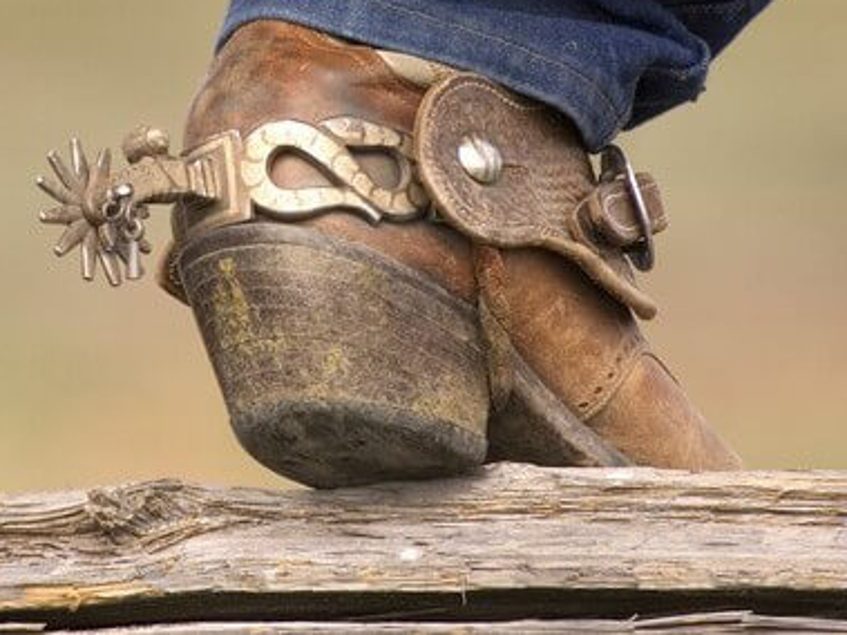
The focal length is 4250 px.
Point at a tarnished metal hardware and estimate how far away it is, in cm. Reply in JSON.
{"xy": [220, 184], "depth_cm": 116.7}
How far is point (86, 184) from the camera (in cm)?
116.3
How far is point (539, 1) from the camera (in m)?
1.195
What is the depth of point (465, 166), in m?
1.167
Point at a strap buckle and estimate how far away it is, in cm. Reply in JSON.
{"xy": [640, 209], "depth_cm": 120.9}
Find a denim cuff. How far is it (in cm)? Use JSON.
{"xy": [436, 41], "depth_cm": 117.8}
